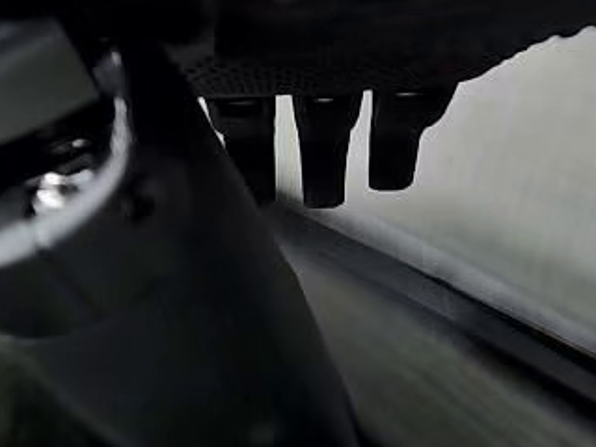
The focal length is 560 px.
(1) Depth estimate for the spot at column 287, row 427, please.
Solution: Its depth is about 8.2 centimeters.
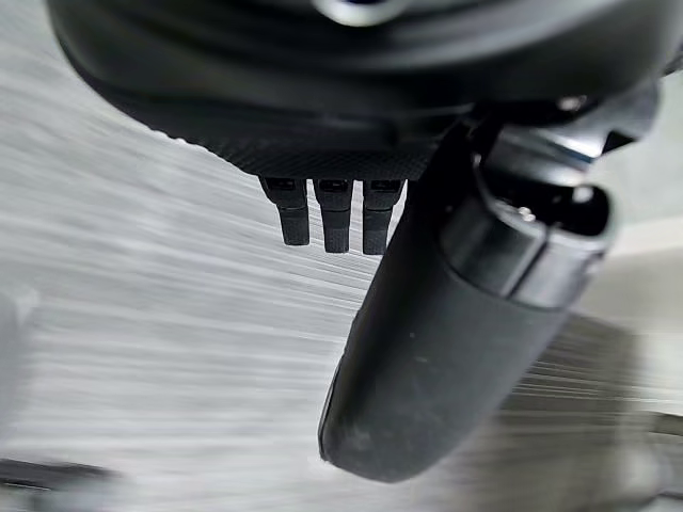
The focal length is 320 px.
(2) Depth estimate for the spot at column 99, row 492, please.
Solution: Its depth is about 47.0 centimeters.
